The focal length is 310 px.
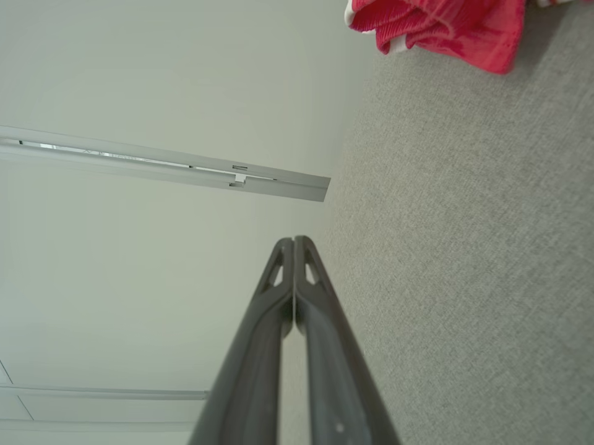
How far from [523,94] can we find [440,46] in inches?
2.78

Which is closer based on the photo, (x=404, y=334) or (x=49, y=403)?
(x=404, y=334)

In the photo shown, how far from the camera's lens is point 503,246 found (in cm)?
15.2

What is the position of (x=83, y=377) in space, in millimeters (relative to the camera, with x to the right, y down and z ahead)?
(-833, 609, 1133)

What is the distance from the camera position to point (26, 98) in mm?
578

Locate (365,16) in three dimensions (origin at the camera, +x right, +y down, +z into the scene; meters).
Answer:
(0.045, -0.136, 0.200)

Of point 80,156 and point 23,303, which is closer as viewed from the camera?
point 80,156

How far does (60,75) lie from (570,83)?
0.77 meters

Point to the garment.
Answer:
[443,28]

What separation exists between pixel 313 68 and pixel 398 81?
0.40 metres

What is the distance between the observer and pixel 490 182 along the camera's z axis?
16.3 cm

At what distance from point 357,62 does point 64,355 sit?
1.33 metres

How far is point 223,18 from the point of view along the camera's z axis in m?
0.56

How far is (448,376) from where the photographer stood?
176mm

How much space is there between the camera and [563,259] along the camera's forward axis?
0.414 ft

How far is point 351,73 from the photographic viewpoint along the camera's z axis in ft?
2.08

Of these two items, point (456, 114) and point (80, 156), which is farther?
point (80, 156)

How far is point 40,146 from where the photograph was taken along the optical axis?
0.63 m
